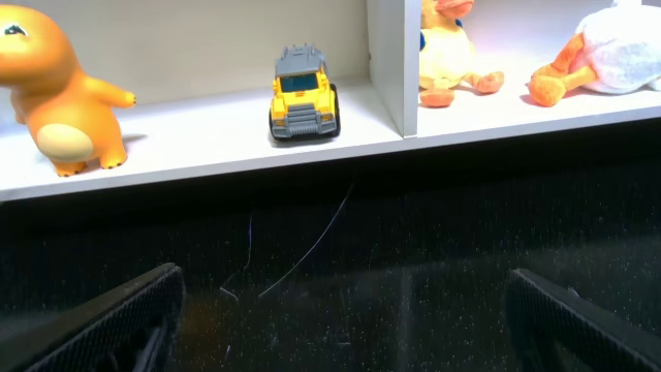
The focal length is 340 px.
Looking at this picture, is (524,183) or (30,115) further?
(524,183)

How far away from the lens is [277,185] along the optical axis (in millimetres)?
438

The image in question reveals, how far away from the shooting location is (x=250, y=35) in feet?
1.39

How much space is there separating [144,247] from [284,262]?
0.534 ft

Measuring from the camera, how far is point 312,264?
0.32 metres

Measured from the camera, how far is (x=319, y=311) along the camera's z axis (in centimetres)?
27.1

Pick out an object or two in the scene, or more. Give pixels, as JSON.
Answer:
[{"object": "thin pale strand", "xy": [313, 247]}]

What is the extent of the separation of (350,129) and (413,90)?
72 mm

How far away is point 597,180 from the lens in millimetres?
373

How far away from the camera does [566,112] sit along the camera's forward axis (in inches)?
11.78

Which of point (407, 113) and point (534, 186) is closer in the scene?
point (407, 113)

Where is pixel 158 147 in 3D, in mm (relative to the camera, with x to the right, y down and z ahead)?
(-168, -40, 340)

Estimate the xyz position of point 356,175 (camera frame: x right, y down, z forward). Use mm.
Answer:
(44, -15, 437)

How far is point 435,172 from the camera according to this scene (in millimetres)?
424

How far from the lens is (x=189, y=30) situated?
41.6cm

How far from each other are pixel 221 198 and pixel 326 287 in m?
0.20

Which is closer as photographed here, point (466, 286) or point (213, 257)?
point (466, 286)

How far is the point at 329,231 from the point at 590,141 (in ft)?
1.25
